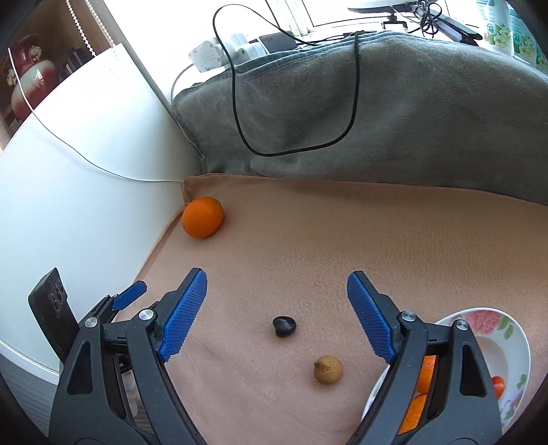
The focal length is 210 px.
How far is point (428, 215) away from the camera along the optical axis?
0.209 metres

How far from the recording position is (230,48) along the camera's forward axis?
0.705ft

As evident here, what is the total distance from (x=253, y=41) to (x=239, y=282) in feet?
1.123

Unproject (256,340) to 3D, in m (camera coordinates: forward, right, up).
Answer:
(0.210, -0.021, -0.141)

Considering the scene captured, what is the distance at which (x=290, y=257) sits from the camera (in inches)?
10.33

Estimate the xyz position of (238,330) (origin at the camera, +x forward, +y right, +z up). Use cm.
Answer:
(22.6, -4.4, -13.7)

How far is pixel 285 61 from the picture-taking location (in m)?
0.183

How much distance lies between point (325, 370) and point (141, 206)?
0.398m

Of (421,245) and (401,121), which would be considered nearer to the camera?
(401,121)

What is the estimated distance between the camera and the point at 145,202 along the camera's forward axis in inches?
14.09

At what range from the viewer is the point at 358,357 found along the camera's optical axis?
0.159 m

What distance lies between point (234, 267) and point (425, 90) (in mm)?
313

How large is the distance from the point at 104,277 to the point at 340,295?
39.9 centimetres

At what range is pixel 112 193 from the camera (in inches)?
11.62

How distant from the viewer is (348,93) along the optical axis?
18.3 centimetres

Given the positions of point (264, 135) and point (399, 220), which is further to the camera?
point (264, 135)

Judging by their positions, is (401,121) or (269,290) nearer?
(401,121)

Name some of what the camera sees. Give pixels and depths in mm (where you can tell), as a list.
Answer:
- brown fruit (328, 369): 146 mm
- dark fruit (284, 326): 196 mm
- plate (514, 346)
